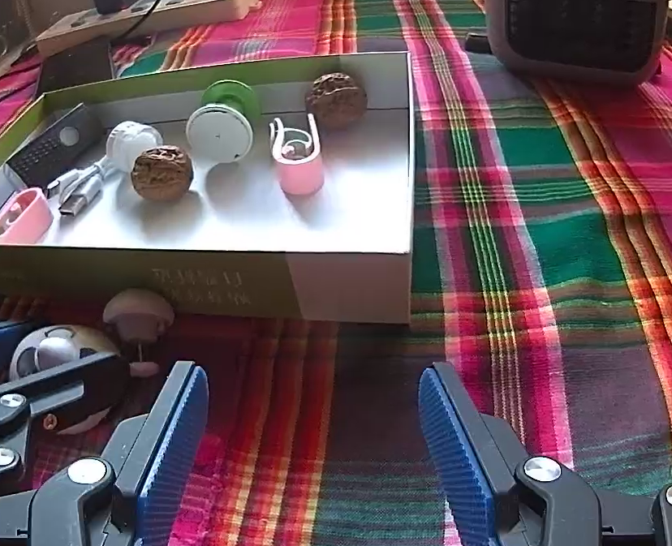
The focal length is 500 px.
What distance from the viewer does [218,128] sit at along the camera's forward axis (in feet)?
0.77

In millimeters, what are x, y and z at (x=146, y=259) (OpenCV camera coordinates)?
(-65, -4, 163)

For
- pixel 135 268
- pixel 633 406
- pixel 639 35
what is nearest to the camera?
pixel 633 406

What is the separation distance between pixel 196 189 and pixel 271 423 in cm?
13.2

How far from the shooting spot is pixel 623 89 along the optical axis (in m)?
0.27

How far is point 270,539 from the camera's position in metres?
0.13

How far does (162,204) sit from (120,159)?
0.128ft

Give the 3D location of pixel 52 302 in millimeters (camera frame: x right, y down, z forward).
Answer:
(-125, 14, 195)

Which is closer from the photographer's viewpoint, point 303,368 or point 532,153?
point 303,368

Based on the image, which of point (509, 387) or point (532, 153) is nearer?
point (509, 387)

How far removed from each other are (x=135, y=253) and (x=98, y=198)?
0.11 metres

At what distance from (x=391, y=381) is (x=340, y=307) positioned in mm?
31

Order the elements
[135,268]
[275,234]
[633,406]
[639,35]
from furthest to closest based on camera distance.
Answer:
[639,35]
[275,234]
[135,268]
[633,406]

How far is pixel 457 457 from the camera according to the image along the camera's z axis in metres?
0.09

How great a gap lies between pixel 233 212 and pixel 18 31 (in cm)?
58.8

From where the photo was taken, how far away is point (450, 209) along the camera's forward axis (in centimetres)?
21.1

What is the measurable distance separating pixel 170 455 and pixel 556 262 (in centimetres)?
15.6

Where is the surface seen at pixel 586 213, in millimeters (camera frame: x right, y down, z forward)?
(109, -24, 197)

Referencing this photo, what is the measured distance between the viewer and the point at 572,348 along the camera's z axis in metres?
0.16

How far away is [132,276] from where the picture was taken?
0.17m

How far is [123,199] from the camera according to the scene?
24.0cm

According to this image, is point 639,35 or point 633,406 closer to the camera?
point 633,406

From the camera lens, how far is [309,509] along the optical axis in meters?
0.13
